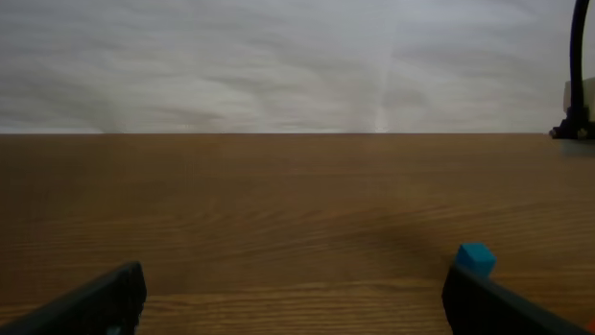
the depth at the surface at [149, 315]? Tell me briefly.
The camera sees the surface at [149, 315] at a depth of 27.3 cm.
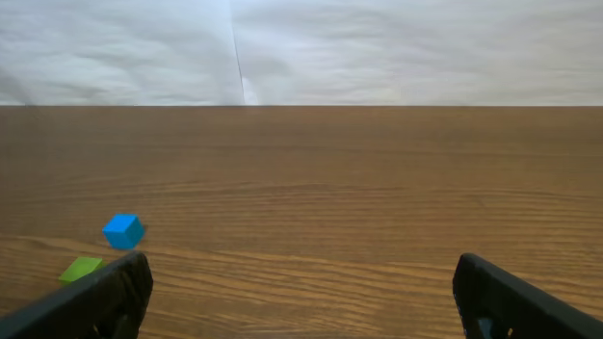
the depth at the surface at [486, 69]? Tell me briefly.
The camera sees the surface at [486, 69] at a depth of 55.2 cm.
